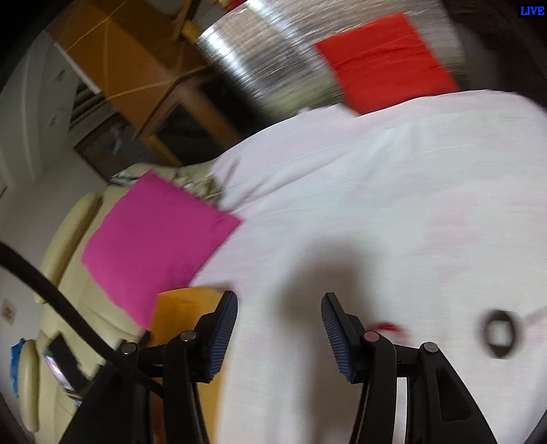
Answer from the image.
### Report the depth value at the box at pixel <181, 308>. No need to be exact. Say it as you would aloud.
Four hundred twenty-two millimetres.

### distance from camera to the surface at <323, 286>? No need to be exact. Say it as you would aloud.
Two hundred sixty-three millimetres.

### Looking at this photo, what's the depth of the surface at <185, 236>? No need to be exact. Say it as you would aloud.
Four hundred sixty-one millimetres.

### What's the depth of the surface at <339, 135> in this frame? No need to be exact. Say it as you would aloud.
Four hundred thirty-four millimetres.

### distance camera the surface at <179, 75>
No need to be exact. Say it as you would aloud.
Five hundred sixty-six millimetres.

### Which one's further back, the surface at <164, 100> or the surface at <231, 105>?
The surface at <231, 105>.

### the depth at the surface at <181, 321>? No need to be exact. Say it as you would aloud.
Three hundred ninety-six millimetres.

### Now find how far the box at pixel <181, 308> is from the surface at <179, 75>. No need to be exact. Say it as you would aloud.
Eight hundred twenty-nine millimetres.

